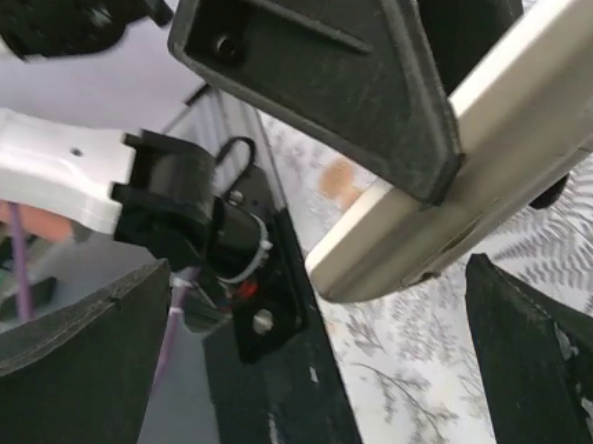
How far is the spot at pixel (x=272, y=14) from me, looking through this camera? No need to be exact.
14 cm
Of the two, the spot at pixel (x=476, y=106) and the spot at pixel (x=122, y=208), which is closest to the camera?
the spot at pixel (x=476, y=106)
Distance of the spot at pixel (x=301, y=203) from camera < 20 cm?
no
Would you say the spot at pixel (x=378, y=99) is behind the spot at pixel (x=279, y=389), depth-wise, from the camera's view?
no
Where along the depth axis is the spot at pixel (x=11, y=144), counting from the camera? No need to be exact.
37 cm
